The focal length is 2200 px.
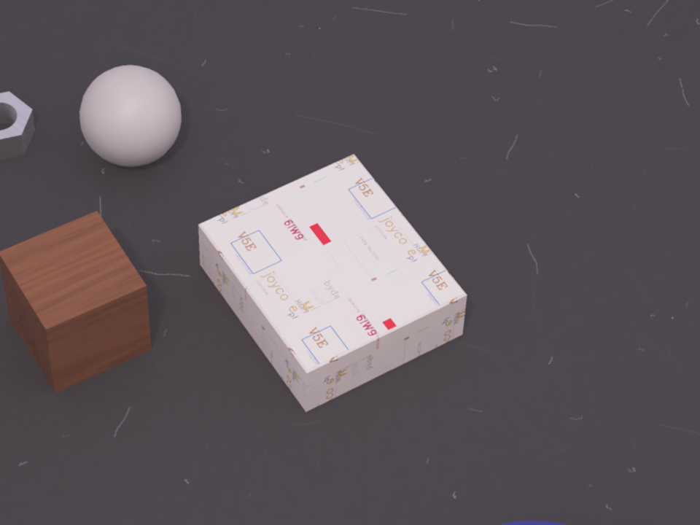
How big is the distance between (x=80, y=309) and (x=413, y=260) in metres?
0.135

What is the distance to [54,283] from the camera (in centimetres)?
84.9

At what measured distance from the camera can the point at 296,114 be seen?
0.963 metres

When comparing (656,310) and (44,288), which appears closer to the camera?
(44,288)

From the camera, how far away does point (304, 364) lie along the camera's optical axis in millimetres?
846

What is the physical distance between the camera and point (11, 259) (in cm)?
85.6

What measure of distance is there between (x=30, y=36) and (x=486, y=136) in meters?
0.210

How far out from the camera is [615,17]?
39.53 inches

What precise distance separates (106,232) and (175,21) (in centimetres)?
16.3

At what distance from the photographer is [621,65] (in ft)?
3.234

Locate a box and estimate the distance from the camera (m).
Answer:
(331, 281), 0.871 m

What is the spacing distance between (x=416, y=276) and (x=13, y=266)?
158 mm

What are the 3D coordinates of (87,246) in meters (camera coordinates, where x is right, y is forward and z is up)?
(-0.102, 0.861, 0.006)

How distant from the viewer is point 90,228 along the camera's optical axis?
34.10 inches

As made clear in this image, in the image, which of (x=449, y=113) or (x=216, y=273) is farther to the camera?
(x=449, y=113)

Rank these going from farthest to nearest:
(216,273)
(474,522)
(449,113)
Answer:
(449,113) → (216,273) → (474,522)

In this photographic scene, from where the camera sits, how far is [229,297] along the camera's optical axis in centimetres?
89.3

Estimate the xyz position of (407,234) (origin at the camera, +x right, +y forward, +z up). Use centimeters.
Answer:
(2.3, 88.7, 1.1)
